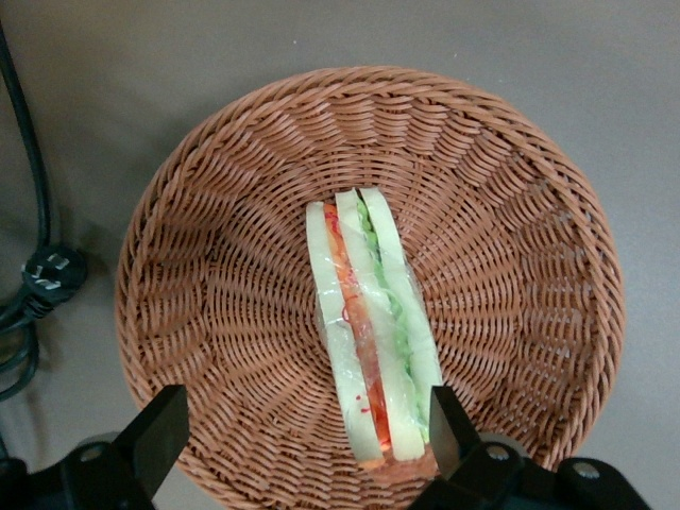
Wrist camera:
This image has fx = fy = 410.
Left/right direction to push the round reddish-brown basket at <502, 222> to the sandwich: left.
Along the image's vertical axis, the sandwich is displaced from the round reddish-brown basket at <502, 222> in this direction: down.
